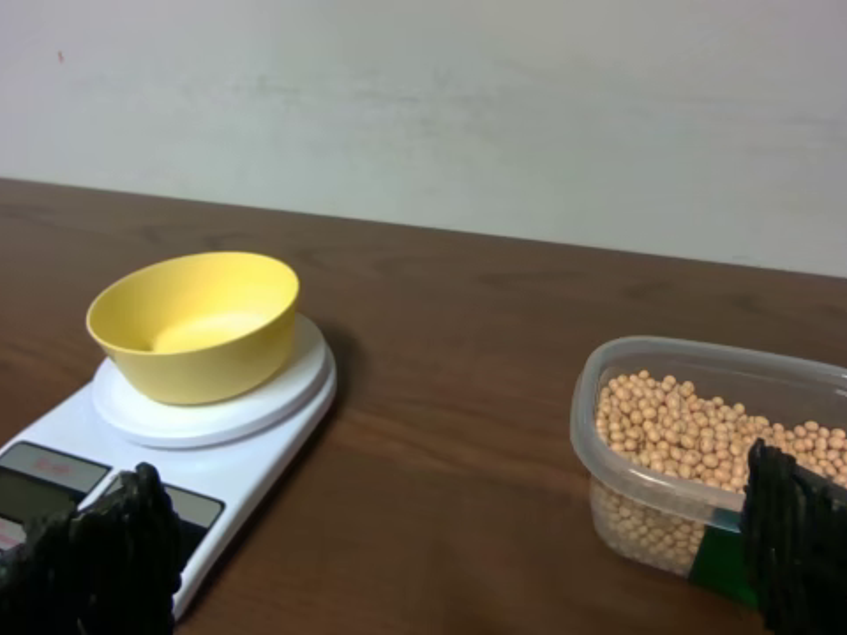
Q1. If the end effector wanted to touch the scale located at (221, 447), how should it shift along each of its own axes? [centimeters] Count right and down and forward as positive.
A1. (-12.5, 12.8, 18.6)

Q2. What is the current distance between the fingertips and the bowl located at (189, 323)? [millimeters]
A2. 333

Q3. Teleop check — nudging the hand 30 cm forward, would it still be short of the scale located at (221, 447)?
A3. no

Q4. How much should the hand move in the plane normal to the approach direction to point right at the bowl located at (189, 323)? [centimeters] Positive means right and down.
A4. (-17.1, 9.2)

